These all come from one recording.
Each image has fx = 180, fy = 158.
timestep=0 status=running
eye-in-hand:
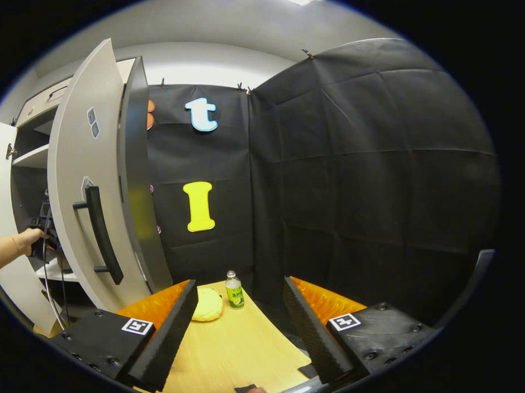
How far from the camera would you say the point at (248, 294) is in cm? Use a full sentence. The distance from the camera to the point at (248, 294) comes out to 131.4cm.
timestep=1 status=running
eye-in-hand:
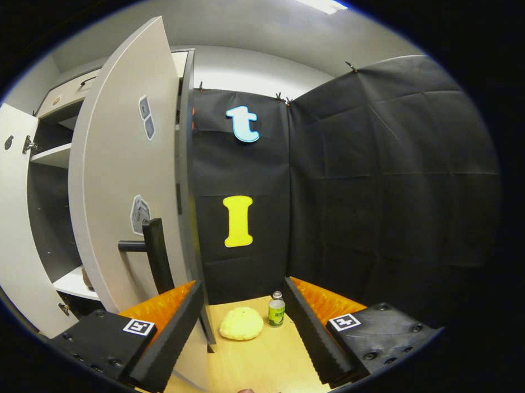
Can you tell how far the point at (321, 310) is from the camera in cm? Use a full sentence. From where the picture was taken, the point at (321, 310) is about 8.4cm away.
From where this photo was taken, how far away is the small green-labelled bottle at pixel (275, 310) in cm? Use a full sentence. Relative to the camera, the small green-labelled bottle at pixel (275, 310) sits at a depth of 57.2cm.
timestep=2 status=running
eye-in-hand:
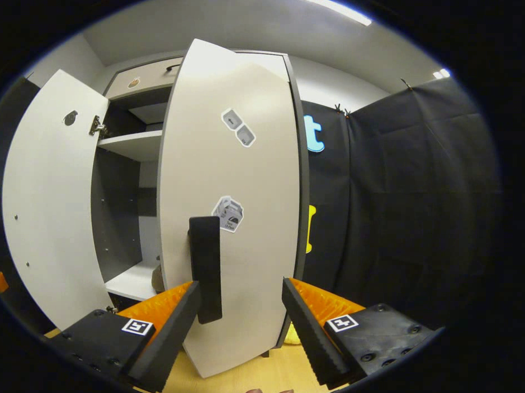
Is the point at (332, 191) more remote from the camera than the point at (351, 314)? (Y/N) Y
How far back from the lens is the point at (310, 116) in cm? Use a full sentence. The point at (310, 116) sits 112.8cm from the camera.
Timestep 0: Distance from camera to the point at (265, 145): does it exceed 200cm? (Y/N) N
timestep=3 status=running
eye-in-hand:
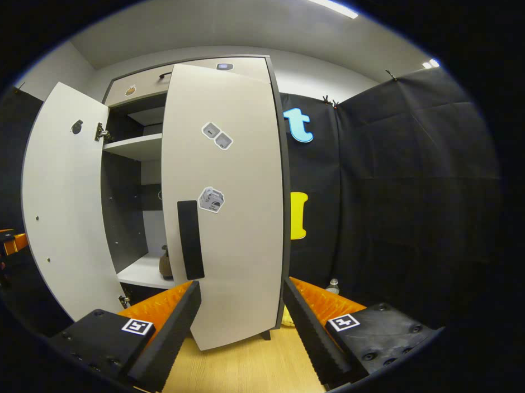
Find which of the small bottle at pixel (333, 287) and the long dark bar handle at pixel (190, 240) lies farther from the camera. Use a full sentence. Given the small bottle at pixel (333, 287) and the long dark bar handle at pixel (190, 240), the farther one from the lens is the small bottle.
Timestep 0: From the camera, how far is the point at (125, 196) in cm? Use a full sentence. The distance from the camera to the point at (125, 196) is 32.7cm.
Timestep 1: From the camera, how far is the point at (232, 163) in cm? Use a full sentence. The point at (232, 163) is at a depth of 104.7cm.
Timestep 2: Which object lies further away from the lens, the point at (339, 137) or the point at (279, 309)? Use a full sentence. Of the point at (339, 137) and the point at (279, 309), the one sitting further away is the point at (339, 137).
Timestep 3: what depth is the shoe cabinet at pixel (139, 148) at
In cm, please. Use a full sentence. Along the camera's viewing axis, the shoe cabinet at pixel (139, 148) is 42.7cm out.
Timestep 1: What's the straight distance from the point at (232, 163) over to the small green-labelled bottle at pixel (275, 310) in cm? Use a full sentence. The small green-labelled bottle at pixel (275, 310) lies at a distance from the point at (232, 163) of about 90.7cm.
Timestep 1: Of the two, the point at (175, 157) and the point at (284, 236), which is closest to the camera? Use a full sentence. Depth-wise, of the point at (175, 157) and the point at (284, 236), the nearer is the point at (175, 157).
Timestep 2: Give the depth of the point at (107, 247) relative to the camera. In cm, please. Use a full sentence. The distance between the lens and the point at (107, 247) is 34.5cm.
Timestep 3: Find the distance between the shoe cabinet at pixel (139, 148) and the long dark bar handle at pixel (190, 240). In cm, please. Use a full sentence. Taking depth into account, the shoe cabinet at pixel (139, 148) and the long dark bar handle at pixel (190, 240) are 36.5cm apart.
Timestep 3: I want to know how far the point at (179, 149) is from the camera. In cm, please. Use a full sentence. The depth of the point at (179, 149) is 30.2cm.
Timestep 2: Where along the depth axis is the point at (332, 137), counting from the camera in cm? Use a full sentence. The distance from the camera to the point at (332, 137) is 117.7cm.
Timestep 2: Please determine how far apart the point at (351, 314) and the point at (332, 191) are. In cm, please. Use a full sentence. The point at (332, 191) lies at a distance from the point at (351, 314) of about 115.4cm.
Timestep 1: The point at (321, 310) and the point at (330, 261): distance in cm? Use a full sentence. The distance separating the point at (321, 310) and the point at (330, 261) is roughly 99.2cm.
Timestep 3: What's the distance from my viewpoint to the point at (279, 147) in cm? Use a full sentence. The distance from the camera to the point at (279, 147) is 41.2cm.
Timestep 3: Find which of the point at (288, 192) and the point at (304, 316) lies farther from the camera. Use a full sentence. Ranking the point at (288, 192) and the point at (304, 316) by depth, the farther comes out as the point at (288, 192).
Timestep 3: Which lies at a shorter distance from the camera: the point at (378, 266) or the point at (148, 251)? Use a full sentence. Between the point at (378, 266) and the point at (148, 251), the one closer to the camera is the point at (148, 251).
